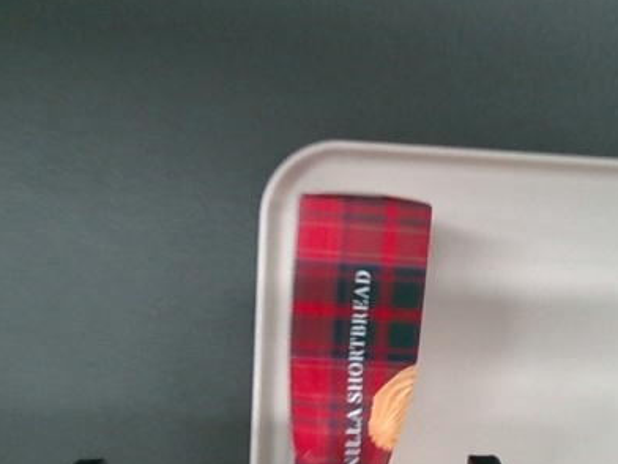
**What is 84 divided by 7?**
84 divided by 7 is 12.

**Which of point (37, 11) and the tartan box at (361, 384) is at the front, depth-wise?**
the tartan box at (361, 384)

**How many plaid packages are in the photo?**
There is one plaid package.

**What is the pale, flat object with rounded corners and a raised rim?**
A tray

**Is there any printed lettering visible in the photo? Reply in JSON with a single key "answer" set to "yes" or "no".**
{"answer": "yes"}

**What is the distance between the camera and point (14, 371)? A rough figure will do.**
278 mm

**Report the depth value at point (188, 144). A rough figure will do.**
282 mm

